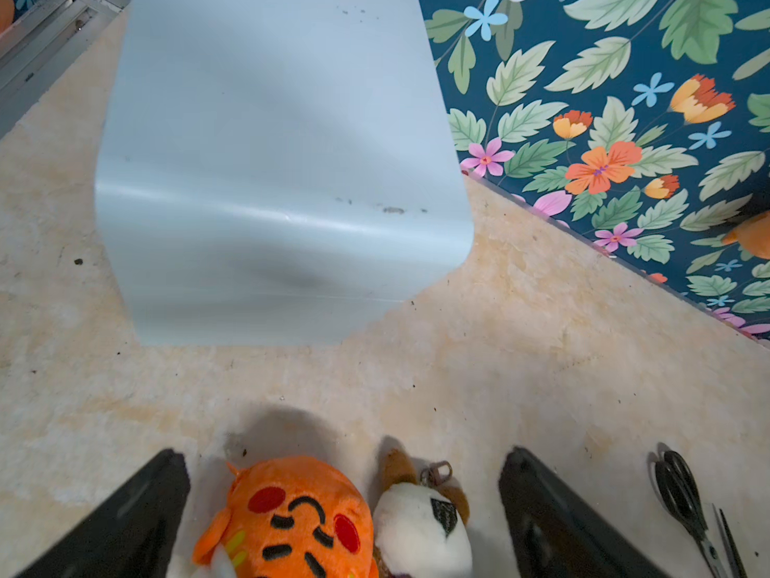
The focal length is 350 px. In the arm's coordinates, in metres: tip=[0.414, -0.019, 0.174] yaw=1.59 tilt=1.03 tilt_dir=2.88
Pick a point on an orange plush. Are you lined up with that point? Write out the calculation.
Orange plush: at (294, 521)
Spot straight below the gripper: (256, 469)
Offset right in the image ~ 0.018 m
Offset up in the image ~ -0.022 m
Image right, in the arm's axes = (cos(yaw), sin(yaw)) = (cos(1.59), sin(1.59)) = (-0.019, 1.000)
Image up, in the arm's axes = (-sin(yaw), cos(yaw)) = (-1.000, -0.019)
Move = offset right * image right + offset up * image up = 0.018 * (-0.019, 1.000) + (-0.022) * (-1.000, -0.019) = (0.022, 0.018) m
Goal = tip + move = (0.414, -0.019) + (0.022, 0.018) = (0.436, -0.001) m
Distance to move = sqrt(0.022**2 + 0.018**2) = 0.028 m
Lined up (within 0.02 m)? 0.028 >= 0.02, so no
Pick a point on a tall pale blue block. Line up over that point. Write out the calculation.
Tall pale blue block: at (277, 142)
Spot straight below the gripper: (256, 469)
Offset right in the image ~ -0.032 m, after correcting for the viewing angle (in raw pixels, the point is right of the landing spot)
Offset up in the image ~ 0.090 m
Image right, in the arm's axes = (cos(yaw), sin(yaw)) = (cos(1.59), sin(1.59)) = (-0.019, 1.000)
Image up, in the arm's axes = (-sin(yaw), cos(yaw)) = (-1.000, -0.019)
Move = offset right * image right + offset up * image up = -0.032 * (-0.019, 1.000) + 0.090 * (-1.000, -0.019) = (-0.089, -0.034) m
Goal = tip + move = (0.414, -0.019) + (-0.089, -0.034) = (0.325, -0.053) m
Distance to move = sqrt((-0.089)**2 + (-0.034)**2) = 0.095 m
Lined up already (within 0.02 m)? 0.095 >= 0.02, so no
